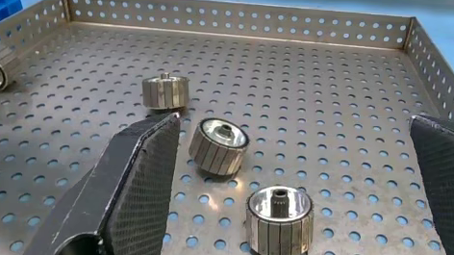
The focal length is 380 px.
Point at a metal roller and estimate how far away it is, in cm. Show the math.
Location: (219, 142)
Edge pixels: (192, 137), (243, 155)
Span in the image = √((243 - 192)² + (155 - 137)²) = 54 px
Real span ≈ 3.5 cm
Distance from the camera = focal length · real span / span in the image = 380 · 3.5 / 54 = 24.6 cm
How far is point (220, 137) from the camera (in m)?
0.24
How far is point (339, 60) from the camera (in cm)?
39.6
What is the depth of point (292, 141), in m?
0.28
